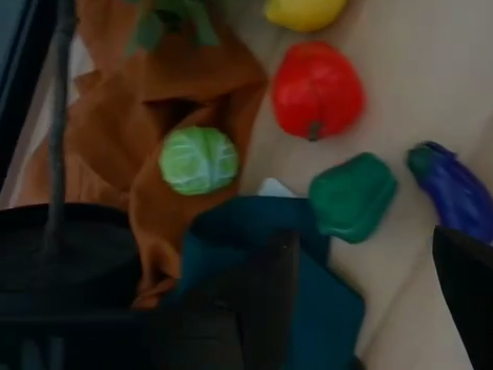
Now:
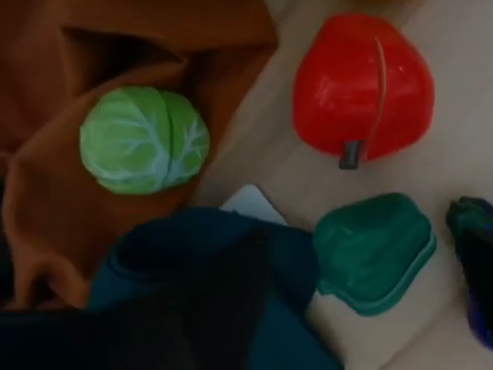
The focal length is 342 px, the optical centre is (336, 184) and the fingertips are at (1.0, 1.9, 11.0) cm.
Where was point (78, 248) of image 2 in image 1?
[169, 232]
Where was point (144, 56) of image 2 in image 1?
[190, 108]
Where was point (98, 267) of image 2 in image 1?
[183, 242]
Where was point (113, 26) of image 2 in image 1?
[167, 94]
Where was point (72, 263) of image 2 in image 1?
[167, 242]
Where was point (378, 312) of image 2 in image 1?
[365, 238]
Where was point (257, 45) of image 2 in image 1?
[254, 84]
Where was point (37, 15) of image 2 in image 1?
[133, 105]
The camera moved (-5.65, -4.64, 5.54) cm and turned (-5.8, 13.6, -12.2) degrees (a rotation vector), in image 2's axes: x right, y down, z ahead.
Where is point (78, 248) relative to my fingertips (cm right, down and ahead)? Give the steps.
Match in image 1: (169, 232)
Lens distortion: small
Without the rotation = (169, 232) rotated by (5.8, -13.6, 12.2) degrees = (50, 150)
Disparity in y = 150 - 248 = -98 px
Pixels from centre = 150 - 184 = -34 px
Depth = (focal length · move down - pixels from centre · move ahead) / disparity = (342 · (-4.64) - (-34) · 5.54) / (-98) = (-1586.88 - (-188.36)) / (-98) = -1398.52 / (-98) = 14.3 cm
Right of the camera ≈ -11.0 cm
Down from the camera ≈ 2.7 cm
From the fingertips = (right, down, depth) - fingertips = (-11.0, 2.7, 14.3) - (1.0, 1.9, 11.0) = (-12.0, 0.8, 3.3) cm
Between the fingers? no
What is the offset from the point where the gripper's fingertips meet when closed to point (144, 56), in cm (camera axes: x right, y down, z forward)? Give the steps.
Match in image 1: (190, 108)
Lens distortion: small
Without the rotation = (190, 108) rotated by (5.8, -13.6, 12.2) degrees = (102, 12)
Disparity in y = 12 - 56 = -44 px
Pixels from centre = 12 - 184 = -172 px
Depth = (focal length · move down - pixels from centre · move ahead) / disparity = (342 · (-4.64) - (-172) · 5.54) / (-44) = (-1586.88 - (-952.88)) / (-44) = -634 / (-44) = 14.4 cm
Right of the camera ≈ -8.2 cm
Down from the camera ≈ -5.5 cm
From the fingertips = (right, down, depth) - fingertips = (-8.2, -5.5, 14.4) - (1.0, 1.9, 11.0) = (-9.2, -7.4, 3.4) cm
Between the fingers? no
